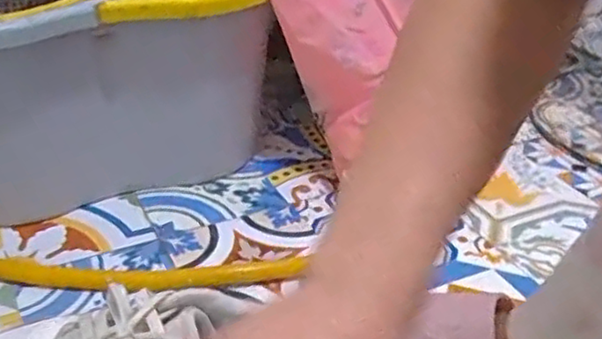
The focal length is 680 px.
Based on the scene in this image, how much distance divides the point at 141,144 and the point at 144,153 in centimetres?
1.6

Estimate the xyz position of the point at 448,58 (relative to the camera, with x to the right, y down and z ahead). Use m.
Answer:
(0.068, -0.052, 0.330)

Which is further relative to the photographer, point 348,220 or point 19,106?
point 19,106

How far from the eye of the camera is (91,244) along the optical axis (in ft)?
2.186

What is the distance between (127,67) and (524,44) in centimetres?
43.3

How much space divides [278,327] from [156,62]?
0.453m

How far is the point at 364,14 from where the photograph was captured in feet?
2.350

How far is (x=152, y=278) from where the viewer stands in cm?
60.7

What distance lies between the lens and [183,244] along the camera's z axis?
26.54 inches

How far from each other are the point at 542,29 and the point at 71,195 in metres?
0.589

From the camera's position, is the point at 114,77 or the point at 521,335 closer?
the point at 521,335

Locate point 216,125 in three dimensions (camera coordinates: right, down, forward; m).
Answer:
(-0.102, -0.053, 0.810)

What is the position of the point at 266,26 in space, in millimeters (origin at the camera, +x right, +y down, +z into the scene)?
(-39, -154, 736)

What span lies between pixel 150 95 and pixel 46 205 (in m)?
0.191

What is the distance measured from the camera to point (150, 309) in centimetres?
45.2

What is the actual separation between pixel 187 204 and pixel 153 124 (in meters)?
0.105

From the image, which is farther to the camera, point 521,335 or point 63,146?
point 63,146

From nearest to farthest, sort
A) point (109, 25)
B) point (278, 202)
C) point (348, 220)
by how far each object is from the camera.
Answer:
point (348, 220) → point (109, 25) → point (278, 202)

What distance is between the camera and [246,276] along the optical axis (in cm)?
62.3

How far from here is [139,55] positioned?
26.10 inches

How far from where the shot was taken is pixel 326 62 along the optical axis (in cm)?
67.4

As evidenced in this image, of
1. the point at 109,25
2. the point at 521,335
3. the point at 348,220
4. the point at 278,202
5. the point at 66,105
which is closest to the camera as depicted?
the point at 348,220

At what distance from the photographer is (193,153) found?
0.823 metres
